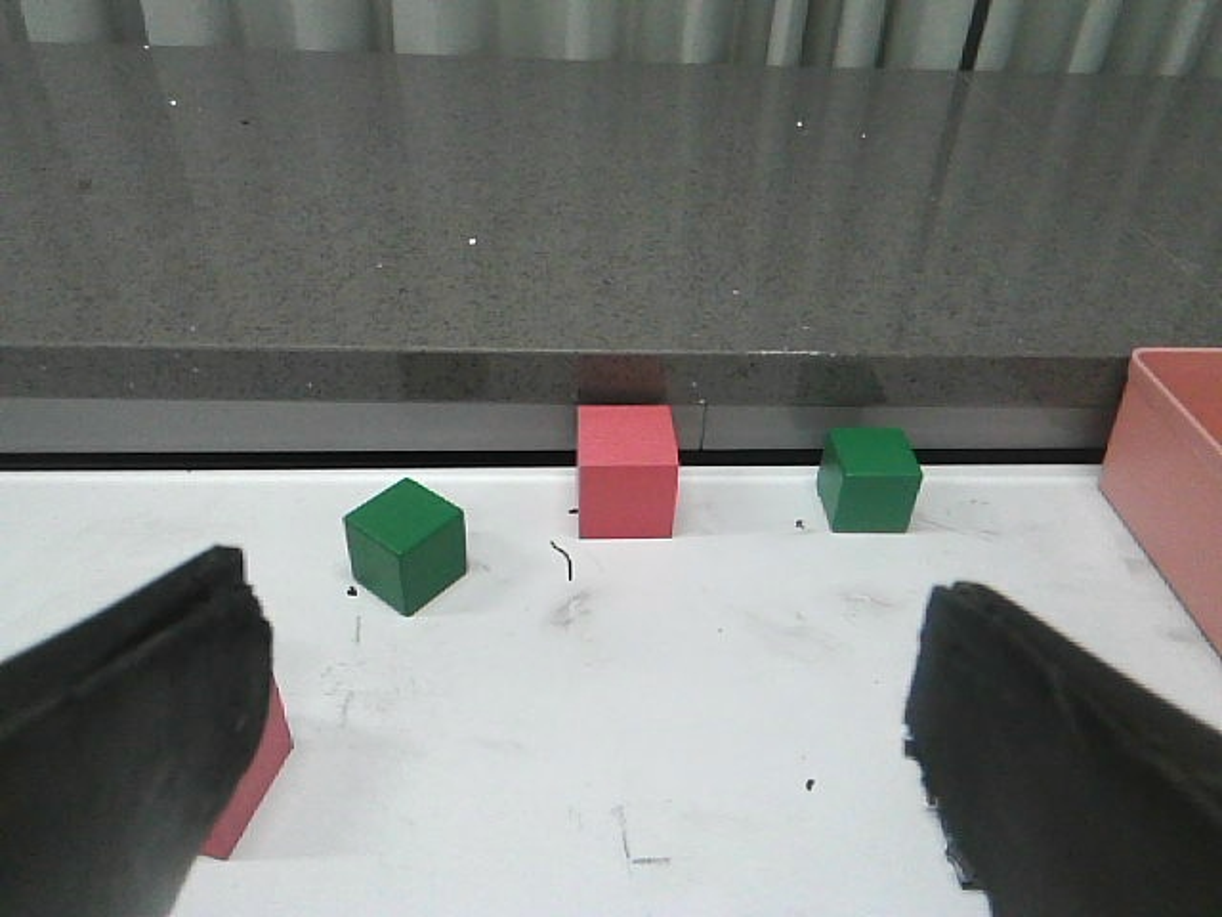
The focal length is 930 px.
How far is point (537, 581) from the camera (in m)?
0.551
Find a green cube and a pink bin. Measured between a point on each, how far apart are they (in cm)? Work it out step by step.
Green cube: pixel (409, 533), depth ≈ 51.0 cm
Pink bin: pixel (1159, 478), depth ≈ 56.5 cm
Gap across the image ≈ 43.9 cm
Depth gap = 56.5 - 51.0 = 5.5 cm
Distance = √(gap across the image² + depth gap²) = √(43.9² + 5.5²) = 44.2 cm
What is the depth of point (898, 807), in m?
0.442
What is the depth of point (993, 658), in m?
0.086
